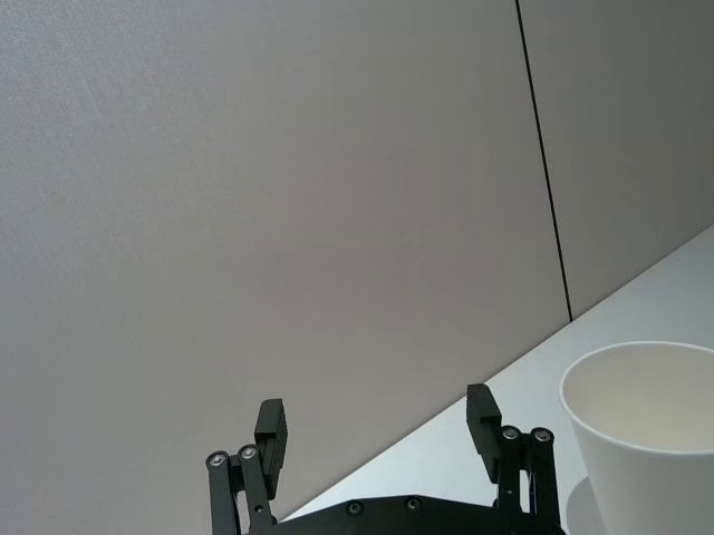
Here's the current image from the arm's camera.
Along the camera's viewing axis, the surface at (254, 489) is 14.3 centimeters out.
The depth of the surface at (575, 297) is 49.1 centimeters.
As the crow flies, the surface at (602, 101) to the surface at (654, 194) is 15.0 centimeters.
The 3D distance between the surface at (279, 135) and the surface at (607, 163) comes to 37.3 centimeters.
